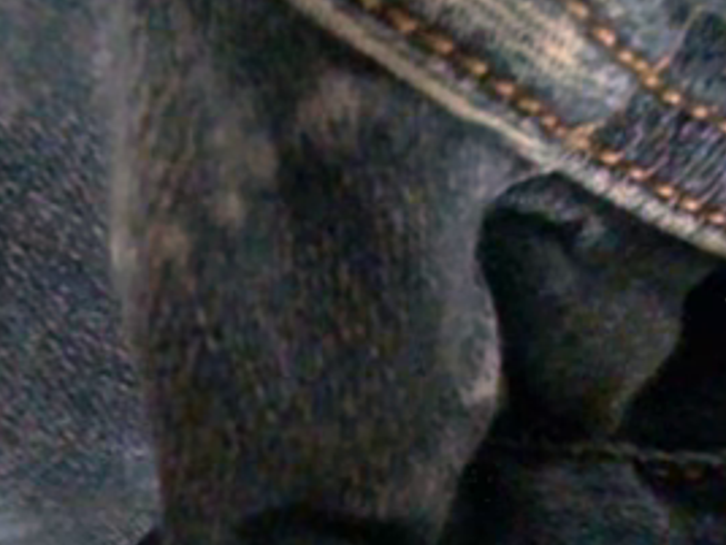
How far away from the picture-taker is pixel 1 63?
0.070m

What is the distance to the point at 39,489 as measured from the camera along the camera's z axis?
9.6 centimetres

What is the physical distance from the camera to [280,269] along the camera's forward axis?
7.1cm

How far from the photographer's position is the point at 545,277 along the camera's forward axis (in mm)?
87

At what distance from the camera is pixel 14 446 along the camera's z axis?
3.62 inches

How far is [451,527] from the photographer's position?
0.085 meters

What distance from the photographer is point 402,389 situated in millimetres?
75
